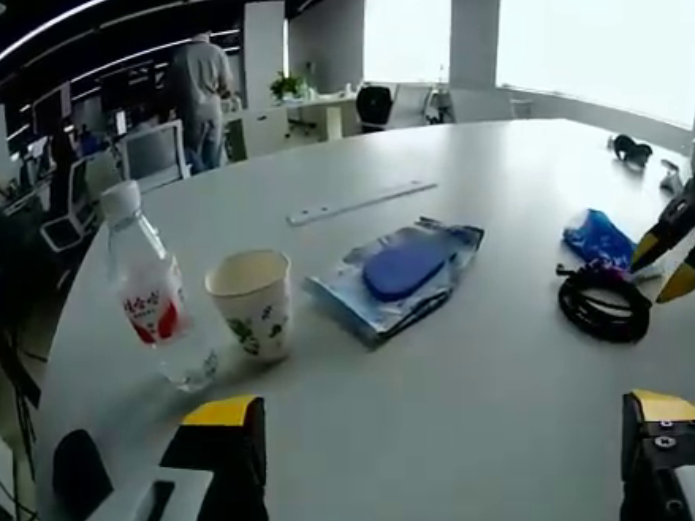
Report the depth value at the bottle near (154, 289).
[A] 38 centimetres [B] 122 centimetres [C] 21 centimetres [D] 68 centimetres
C

Length of the straight line joining the bottle near (154, 289) and the table near (497, 391)?
[A] 27 centimetres [B] 18 centimetres
A

How far into the scene is the table near (497, 391), counting from the camera?
[A] 14 centimetres [B] 22 centimetres
B

depth from camera for the cup near (250, 300)
[A] 11 centimetres [B] 24 centimetres [C] 16 centimetres
B

So how far away from us is the surface at (379, 452) in this picture?
[A] 20 centimetres [B] 12 centimetres
A

